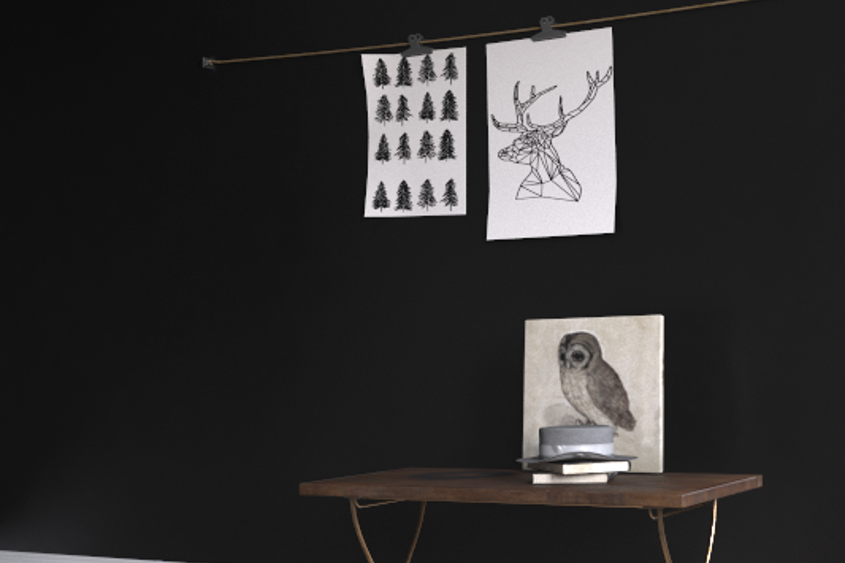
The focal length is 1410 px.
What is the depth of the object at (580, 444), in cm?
374.2
